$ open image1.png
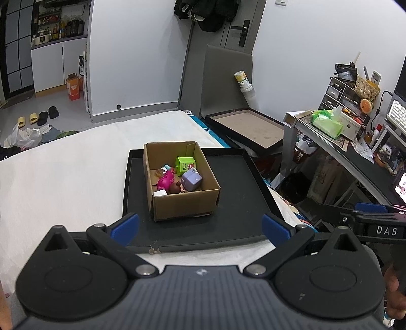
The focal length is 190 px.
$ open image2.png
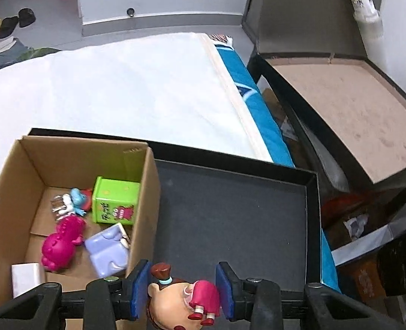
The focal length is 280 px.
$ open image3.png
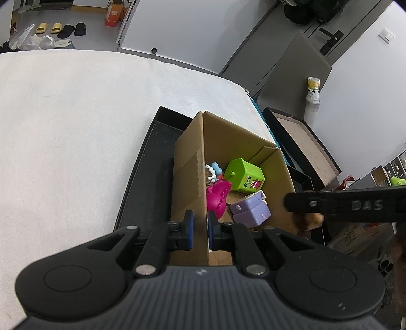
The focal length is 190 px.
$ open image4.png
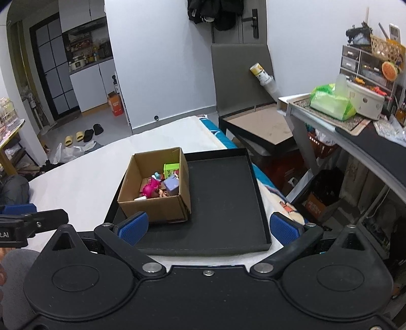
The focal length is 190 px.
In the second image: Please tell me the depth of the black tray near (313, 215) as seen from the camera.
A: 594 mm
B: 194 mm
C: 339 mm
C

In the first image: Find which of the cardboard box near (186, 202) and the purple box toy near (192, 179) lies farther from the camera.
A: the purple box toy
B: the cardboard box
A

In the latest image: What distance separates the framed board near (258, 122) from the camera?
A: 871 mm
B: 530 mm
A

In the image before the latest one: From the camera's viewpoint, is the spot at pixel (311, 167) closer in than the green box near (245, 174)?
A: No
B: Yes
A

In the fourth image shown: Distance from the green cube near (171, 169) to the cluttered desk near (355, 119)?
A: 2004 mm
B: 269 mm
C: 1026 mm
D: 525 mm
D

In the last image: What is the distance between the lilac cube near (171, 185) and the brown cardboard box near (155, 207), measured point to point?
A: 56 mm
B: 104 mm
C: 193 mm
B

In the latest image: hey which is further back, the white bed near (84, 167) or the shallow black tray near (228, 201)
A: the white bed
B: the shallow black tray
A

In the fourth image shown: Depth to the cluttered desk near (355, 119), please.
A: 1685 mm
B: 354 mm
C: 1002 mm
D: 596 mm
B

